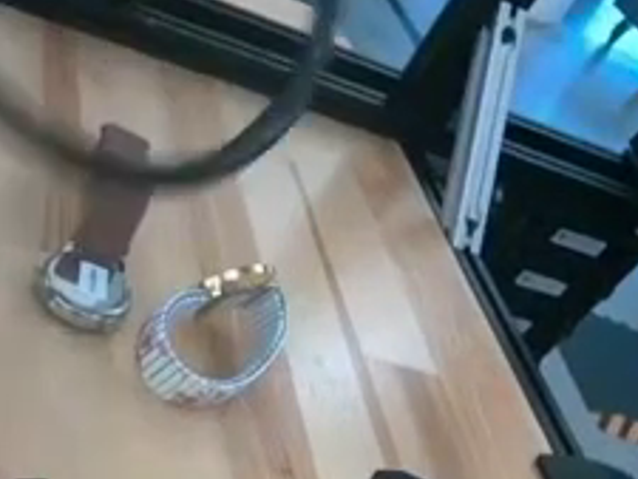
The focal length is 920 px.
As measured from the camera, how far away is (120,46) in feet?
1.83

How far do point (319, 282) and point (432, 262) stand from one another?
0.328ft

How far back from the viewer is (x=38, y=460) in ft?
0.95

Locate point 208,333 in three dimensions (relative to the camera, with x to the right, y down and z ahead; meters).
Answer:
(-0.047, 0.039, 0.386)

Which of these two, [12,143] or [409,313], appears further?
[409,313]

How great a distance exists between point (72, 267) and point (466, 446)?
19.4 cm

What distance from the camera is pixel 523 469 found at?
0.43 metres

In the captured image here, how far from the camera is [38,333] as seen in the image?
0.34 m

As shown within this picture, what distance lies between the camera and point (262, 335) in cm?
38.1

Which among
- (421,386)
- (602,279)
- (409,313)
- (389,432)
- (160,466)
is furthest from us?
(602,279)

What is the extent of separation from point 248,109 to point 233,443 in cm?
28.0

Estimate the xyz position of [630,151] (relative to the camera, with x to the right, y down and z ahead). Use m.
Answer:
(0.235, -0.064, 0.784)

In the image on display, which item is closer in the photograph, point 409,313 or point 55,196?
point 55,196

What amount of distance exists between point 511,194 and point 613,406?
174.4cm

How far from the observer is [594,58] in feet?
13.93

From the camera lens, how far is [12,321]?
1.093 ft

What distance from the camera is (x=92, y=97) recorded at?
49.5 centimetres

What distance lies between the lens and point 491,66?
60.0 cm

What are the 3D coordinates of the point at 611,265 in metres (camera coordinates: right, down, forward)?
(0.217, 0.023, 0.757)

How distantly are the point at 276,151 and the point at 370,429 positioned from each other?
0.21 meters

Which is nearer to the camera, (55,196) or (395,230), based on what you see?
(55,196)

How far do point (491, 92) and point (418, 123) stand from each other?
0.06m

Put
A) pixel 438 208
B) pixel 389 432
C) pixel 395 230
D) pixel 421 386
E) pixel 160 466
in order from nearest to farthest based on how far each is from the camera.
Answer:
pixel 160 466 < pixel 389 432 < pixel 421 386 < pixel 395 230 < pixel 438 208
